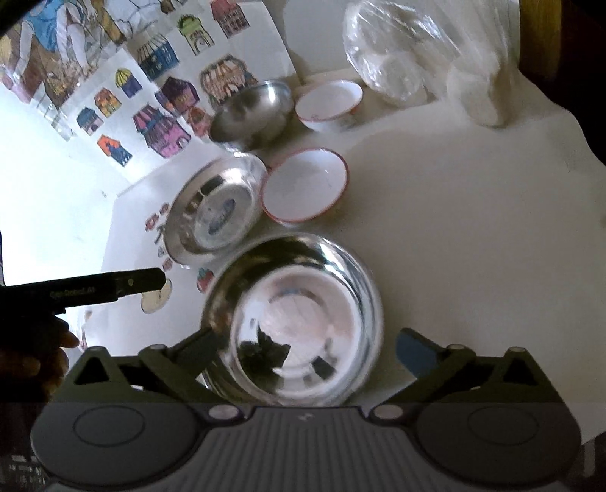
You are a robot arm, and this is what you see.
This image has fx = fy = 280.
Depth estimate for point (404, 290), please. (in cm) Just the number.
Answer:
21.7
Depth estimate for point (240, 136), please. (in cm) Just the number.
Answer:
34.9
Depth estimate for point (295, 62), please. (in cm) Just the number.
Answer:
33.6
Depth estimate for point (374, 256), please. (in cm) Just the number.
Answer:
24.0
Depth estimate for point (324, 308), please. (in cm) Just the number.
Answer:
23.0
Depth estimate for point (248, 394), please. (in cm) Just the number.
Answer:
20.9
